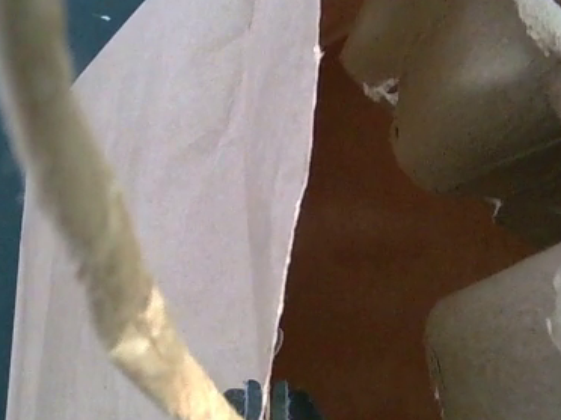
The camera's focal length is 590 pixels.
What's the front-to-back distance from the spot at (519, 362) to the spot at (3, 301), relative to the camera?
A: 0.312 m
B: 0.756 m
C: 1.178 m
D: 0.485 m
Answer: A
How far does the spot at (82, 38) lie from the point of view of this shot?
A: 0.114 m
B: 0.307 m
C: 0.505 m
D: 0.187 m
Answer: C
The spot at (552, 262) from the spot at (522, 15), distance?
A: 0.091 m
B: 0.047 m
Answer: B
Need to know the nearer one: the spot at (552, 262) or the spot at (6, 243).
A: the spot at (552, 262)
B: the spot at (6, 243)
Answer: A
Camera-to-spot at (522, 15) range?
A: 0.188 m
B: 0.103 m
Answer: B
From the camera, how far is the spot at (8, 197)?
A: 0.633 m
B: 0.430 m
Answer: B
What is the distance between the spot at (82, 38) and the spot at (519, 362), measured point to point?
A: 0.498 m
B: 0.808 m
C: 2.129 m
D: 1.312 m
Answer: A
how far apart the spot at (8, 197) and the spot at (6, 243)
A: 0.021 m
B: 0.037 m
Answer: B
